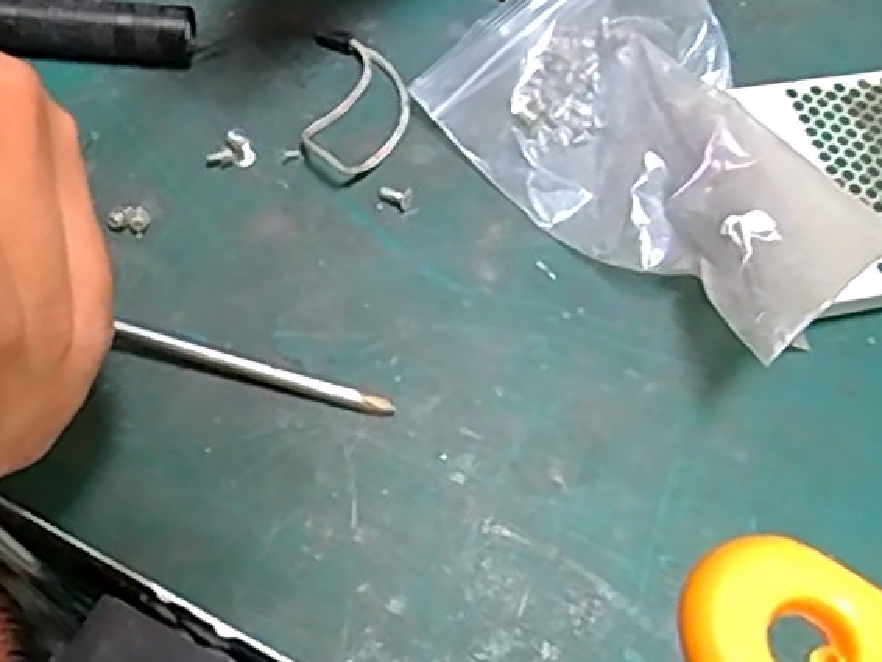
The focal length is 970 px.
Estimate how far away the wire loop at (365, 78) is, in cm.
33.8
